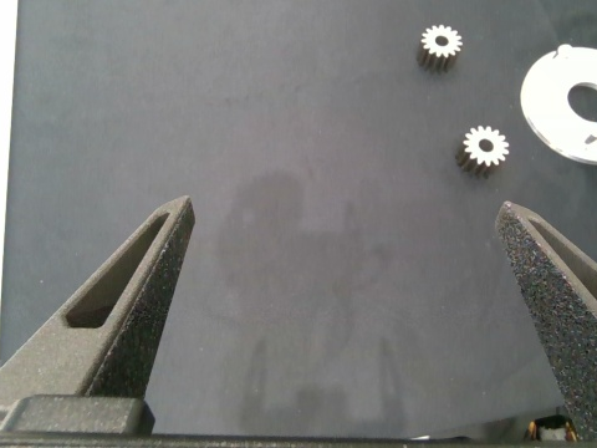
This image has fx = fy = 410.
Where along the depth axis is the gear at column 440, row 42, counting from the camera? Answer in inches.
16.8 in

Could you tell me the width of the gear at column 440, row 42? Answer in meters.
0.040 m

